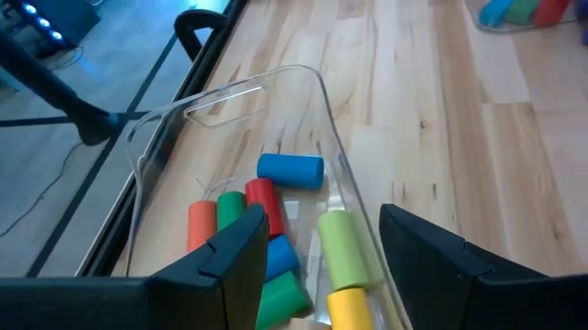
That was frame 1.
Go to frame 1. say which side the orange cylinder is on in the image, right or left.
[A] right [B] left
B

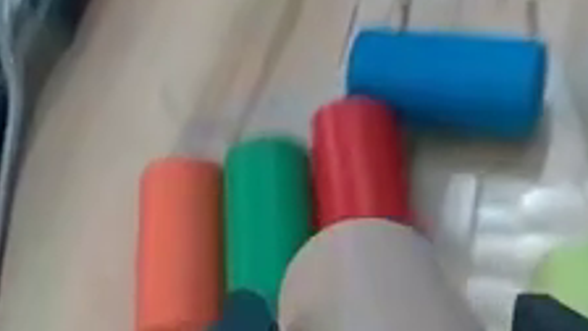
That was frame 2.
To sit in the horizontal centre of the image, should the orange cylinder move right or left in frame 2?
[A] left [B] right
B

